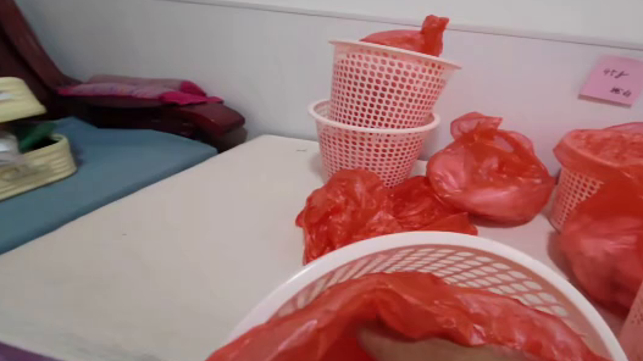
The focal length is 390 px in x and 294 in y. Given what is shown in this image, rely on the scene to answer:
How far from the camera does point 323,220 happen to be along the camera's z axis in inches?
27.77

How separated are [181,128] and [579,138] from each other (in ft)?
3.536

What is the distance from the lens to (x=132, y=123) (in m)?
1.289

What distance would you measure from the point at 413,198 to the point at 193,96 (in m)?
0.789

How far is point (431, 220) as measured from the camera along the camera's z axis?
0.766 m

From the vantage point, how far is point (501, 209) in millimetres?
711

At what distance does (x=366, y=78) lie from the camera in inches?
28.63

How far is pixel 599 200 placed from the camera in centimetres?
61.3

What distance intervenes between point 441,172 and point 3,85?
90.8cm

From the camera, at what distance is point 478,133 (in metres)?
0.741

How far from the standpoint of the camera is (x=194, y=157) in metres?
1.155

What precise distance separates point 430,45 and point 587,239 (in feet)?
1.889

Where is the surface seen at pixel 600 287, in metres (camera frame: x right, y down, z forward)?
(0.454, 0.237, 0.578)

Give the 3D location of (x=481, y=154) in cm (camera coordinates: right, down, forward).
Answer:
(35.1, -7.4, 79.2)

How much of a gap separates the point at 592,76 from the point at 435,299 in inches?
37.09

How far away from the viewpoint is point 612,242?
0.568 metres

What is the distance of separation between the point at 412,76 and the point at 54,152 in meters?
0.808

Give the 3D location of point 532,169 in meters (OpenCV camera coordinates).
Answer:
(0.452, -0.029, 0.757)
